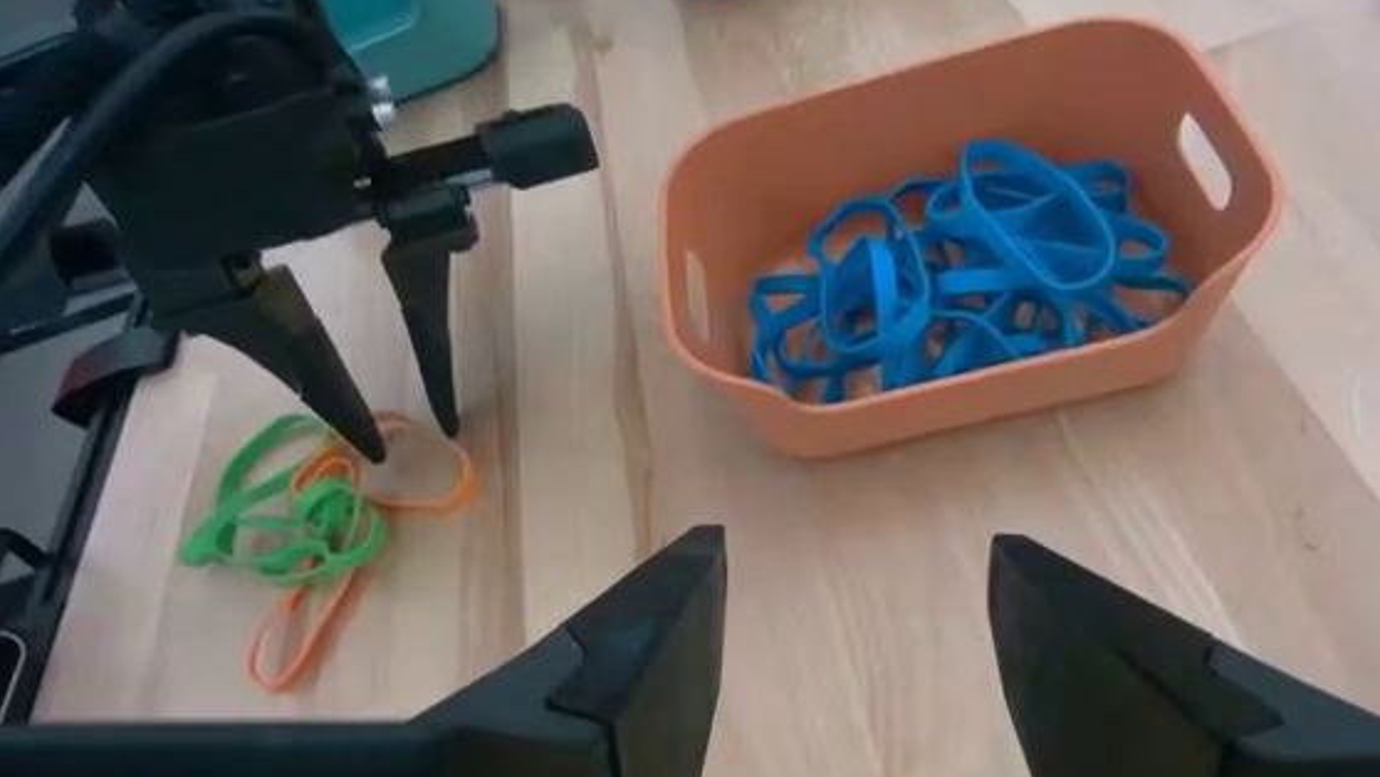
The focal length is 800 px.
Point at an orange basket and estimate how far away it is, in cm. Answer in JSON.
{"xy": [1091, 87], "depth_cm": 24.5}
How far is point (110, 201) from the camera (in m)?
0.207
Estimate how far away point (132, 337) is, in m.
0.358
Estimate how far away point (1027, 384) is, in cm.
21.2
